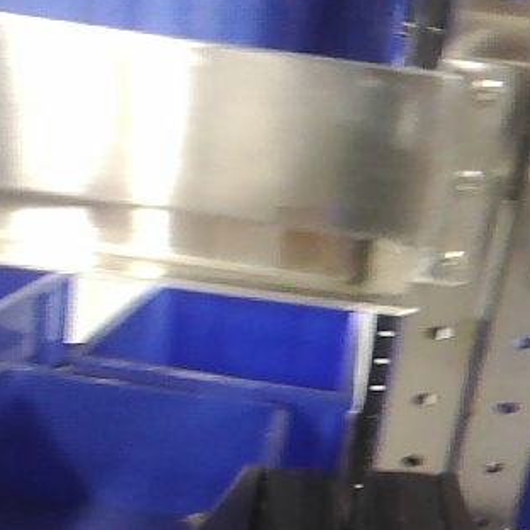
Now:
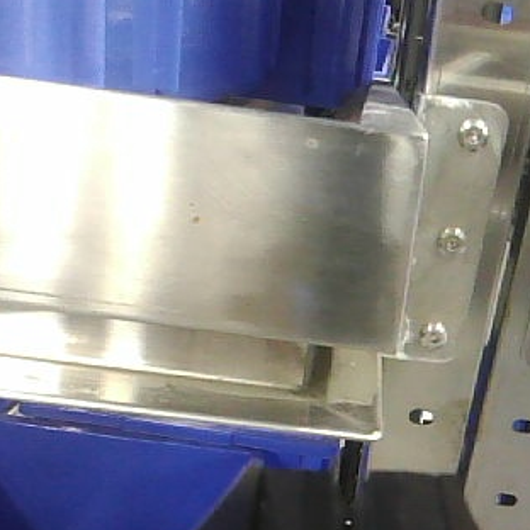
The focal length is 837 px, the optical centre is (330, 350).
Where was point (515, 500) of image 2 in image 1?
[513, 408]
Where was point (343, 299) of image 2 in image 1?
[389, 204]
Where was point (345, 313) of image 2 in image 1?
[390, 215]
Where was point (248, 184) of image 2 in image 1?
[321, 115]
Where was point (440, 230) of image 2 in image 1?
[457, 172]
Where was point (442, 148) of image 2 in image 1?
[459, 104]
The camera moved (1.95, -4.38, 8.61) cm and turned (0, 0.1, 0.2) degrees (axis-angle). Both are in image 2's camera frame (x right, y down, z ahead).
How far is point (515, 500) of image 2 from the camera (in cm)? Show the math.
Match in image 1: (513, 408)
Lens distortion: small
With the camera's turn undone = (513, 408) rotated by (0, -0.1, -0.2) degrees = (512, 407)
Shift in y = 407 - 500 = -93 px
Pixels from centre = 407 - 350 = 57 px
Depth = (focal length × move down - pixels from centre × move ahead) / shift = (837 × (-4.38) - 57 × 8.61) / (-93) = (-3666.06 - 490.77) / (-93) = -4156.83 / (-93) = 44.7 cm
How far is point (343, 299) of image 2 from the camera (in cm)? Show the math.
Match in image 1: (389, 204)
Lens distortion: small
With the camera's turn undone = (389, 204) rotated by (0, -0.1, -0.2) degrees = (387, 204)
Shift in y = 204 - 299 = -95 px
Pixels from centre = 204 - 350 = -146 px
Depth = (focal length × move down - pixels from centre × move ahead) / shift = (837 × (-4.38) - (-146) × 8.61) / (-95) = (-3666.06 - (-1257.06)) / (-95) = -2409 / (-95) = 25.4 cm
